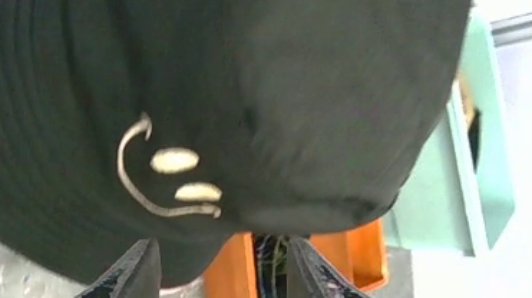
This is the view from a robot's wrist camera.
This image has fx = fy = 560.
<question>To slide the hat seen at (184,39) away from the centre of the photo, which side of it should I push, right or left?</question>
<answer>right</answer>
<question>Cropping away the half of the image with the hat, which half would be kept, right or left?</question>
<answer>right</answer>
